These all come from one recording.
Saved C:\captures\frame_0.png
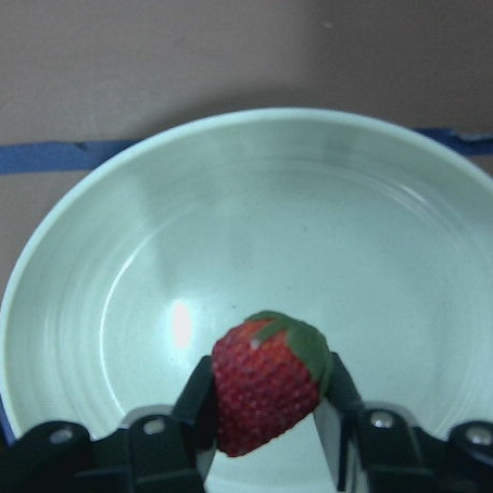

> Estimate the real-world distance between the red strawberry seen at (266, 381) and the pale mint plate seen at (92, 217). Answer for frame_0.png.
0.078 m.
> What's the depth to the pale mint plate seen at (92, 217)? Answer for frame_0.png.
0.165 m.
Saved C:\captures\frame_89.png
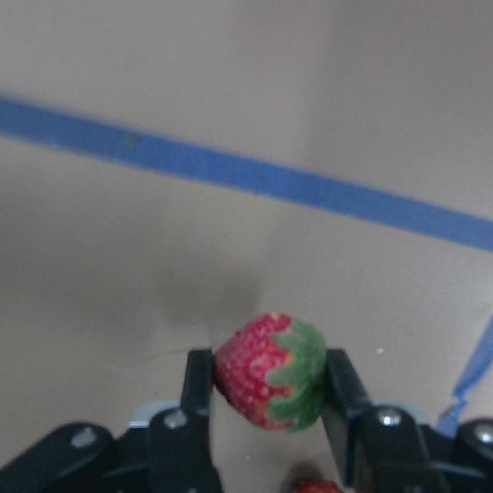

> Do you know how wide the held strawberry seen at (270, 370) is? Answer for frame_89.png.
0.029 m.
